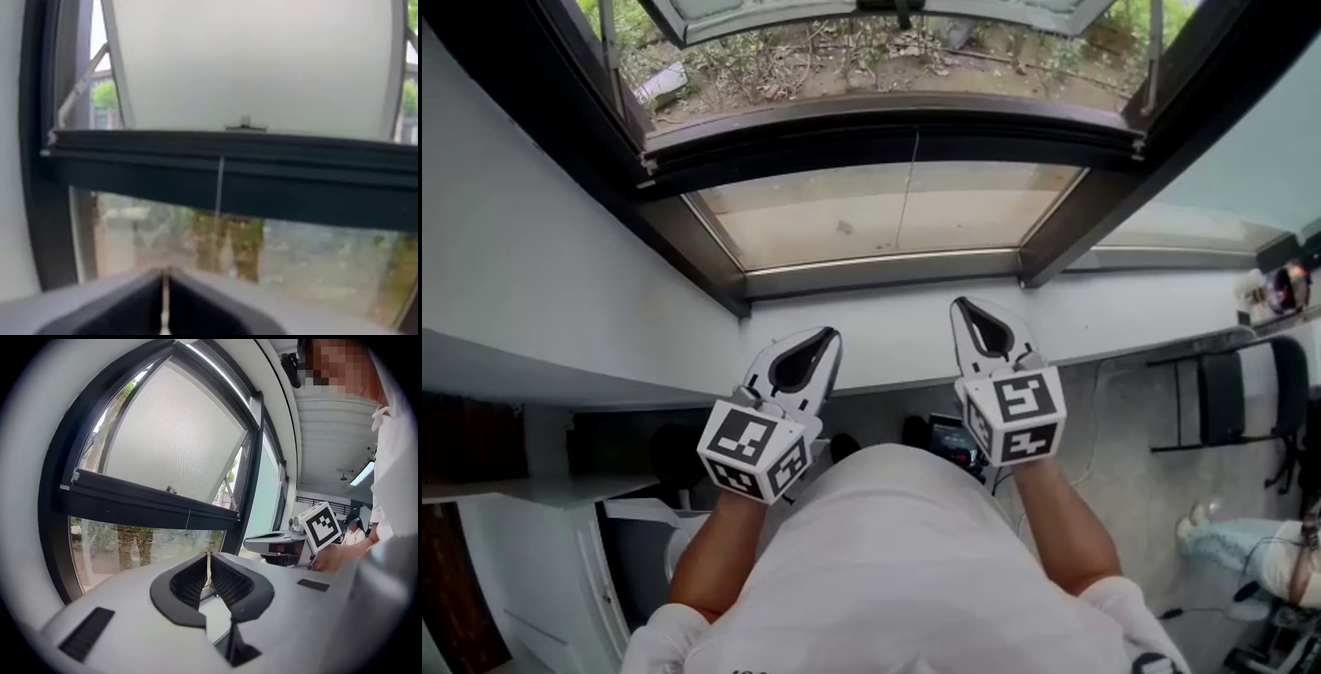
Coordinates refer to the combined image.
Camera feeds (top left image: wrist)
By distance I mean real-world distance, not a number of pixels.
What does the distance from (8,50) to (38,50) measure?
72 mm

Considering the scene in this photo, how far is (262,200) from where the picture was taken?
33.2 cm

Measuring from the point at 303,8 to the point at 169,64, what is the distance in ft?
1.291

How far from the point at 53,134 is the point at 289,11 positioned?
0.643 metres

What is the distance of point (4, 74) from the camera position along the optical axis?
13.02 inches

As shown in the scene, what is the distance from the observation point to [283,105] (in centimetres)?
59.7

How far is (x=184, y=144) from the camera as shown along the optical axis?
13.53 inches

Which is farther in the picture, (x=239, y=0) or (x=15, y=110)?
(x=239, y=0)

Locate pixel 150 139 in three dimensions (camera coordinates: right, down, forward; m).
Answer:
(-0.097, -0.048, 0.356)

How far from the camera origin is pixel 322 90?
554 mm

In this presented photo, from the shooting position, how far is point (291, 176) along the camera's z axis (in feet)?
1.015

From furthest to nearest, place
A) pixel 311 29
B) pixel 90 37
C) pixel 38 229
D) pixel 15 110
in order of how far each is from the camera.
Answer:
pixel 90 37 > pixel 311 29 > pixel 38 229 > pixel 15 110

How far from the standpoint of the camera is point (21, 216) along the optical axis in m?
0.410

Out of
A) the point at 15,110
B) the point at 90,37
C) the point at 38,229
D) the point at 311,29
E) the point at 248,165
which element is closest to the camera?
the point at 248,165

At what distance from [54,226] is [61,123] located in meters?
0.280

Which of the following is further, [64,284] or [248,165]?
[64,284]

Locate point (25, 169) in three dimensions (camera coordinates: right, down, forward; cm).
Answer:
(-42.4, 0.7, 40.0)

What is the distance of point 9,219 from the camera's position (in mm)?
377

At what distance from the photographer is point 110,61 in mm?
592

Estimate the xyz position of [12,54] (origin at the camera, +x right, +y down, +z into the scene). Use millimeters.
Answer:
(-434, -263, 337)

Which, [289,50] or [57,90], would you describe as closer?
[57,90]

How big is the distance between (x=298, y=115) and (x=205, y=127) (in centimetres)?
26.9

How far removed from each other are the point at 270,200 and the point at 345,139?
0.455 ft
